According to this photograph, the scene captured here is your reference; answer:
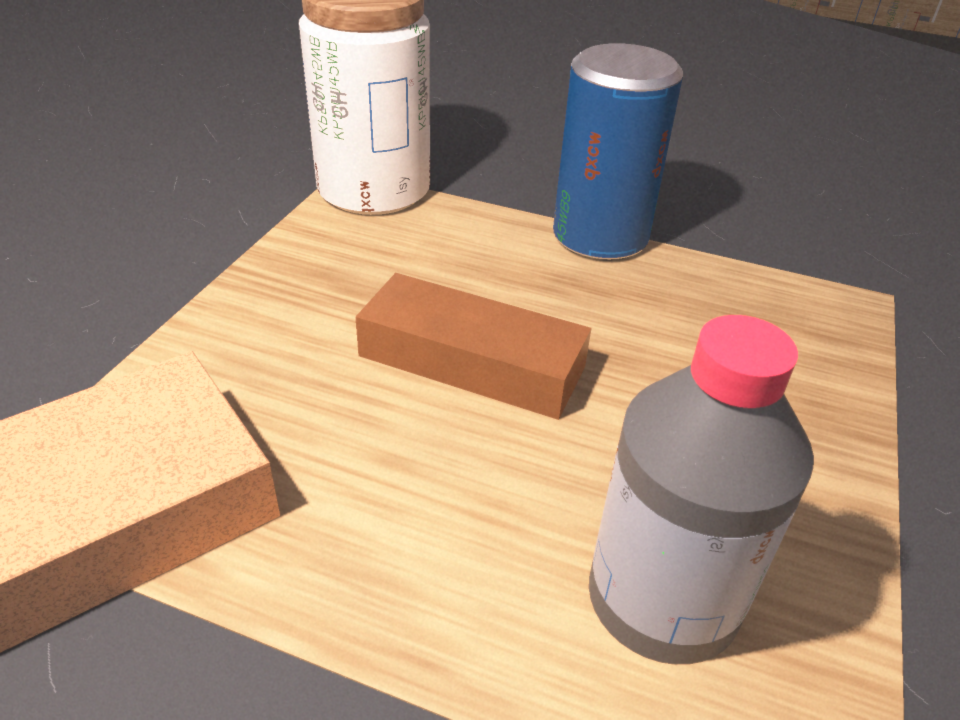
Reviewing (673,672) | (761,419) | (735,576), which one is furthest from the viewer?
(673,672)

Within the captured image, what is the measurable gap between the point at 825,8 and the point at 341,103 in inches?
132.26

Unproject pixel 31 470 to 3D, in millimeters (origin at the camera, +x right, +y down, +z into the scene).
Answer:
(-184, 45, 326)

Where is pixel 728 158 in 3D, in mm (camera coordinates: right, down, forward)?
(204, -165, 652)

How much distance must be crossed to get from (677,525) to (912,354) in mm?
285

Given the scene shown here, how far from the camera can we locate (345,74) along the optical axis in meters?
0.49

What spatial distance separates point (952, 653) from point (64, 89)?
768 mm

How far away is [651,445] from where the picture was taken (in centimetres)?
26.2

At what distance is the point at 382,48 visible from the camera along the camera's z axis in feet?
1.58

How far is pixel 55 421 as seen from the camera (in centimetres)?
34.8

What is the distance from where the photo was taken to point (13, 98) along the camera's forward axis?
0.69 m

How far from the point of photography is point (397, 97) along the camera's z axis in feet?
1.66

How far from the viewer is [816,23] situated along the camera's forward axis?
923mm

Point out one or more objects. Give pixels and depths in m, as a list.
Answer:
- bottle [701, 495]: 0.252 m
- can [614, 148]: 0.472 m

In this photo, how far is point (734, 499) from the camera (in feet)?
0.82

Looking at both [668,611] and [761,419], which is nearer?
[761,419]

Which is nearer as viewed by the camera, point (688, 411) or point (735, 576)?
point (688, 411)

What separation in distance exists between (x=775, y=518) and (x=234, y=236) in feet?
1.33
